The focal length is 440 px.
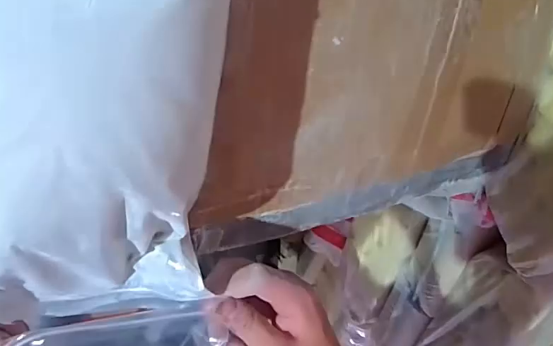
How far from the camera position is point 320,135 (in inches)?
11.75

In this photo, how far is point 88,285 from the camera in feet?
0.796

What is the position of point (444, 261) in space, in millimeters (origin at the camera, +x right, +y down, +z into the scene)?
(320, 155, 749)

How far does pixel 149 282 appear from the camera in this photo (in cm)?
26.2

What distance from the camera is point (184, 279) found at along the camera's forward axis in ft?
0.776

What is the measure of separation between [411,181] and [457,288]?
1.428 ft

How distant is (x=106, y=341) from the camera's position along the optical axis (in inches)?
11.26

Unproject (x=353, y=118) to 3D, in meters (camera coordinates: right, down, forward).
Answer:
(0.056, -0.037, 0.305)

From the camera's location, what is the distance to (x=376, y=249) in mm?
952

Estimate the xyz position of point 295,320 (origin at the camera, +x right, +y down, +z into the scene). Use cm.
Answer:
(1.8, 9.7, 28.5)

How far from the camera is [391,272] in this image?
0.944 m

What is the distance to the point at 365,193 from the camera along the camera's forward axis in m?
0.372

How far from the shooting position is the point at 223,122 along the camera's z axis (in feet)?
0.834

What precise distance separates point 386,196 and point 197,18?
28.8 centimetres
